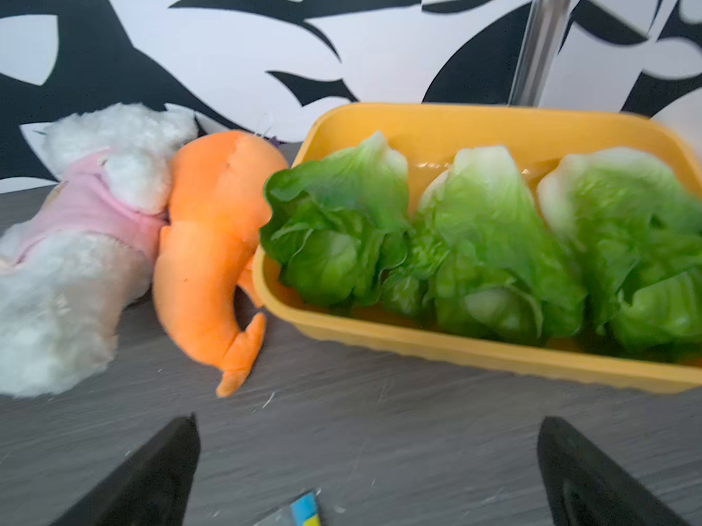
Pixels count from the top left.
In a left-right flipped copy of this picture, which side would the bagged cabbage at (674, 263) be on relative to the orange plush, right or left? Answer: left
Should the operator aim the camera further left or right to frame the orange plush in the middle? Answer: left
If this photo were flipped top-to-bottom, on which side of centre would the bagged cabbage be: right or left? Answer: right
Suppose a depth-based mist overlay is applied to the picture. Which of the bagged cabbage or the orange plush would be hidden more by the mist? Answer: the orange plush
